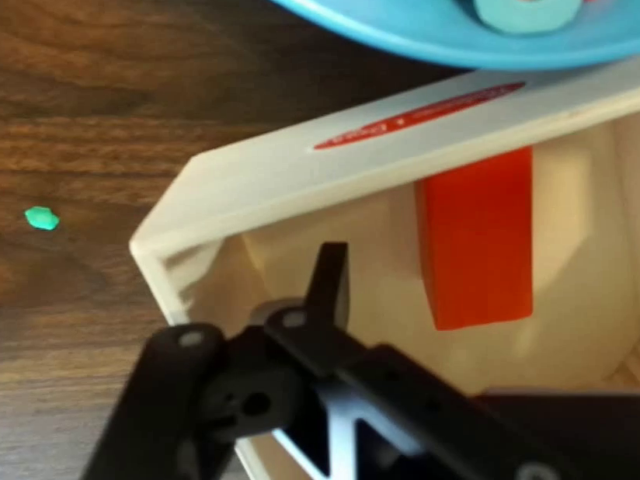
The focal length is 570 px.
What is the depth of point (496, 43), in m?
0.107
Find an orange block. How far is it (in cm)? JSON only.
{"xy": [482, 238], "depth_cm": 15.6}
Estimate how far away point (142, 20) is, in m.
0.158
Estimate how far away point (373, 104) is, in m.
0.166
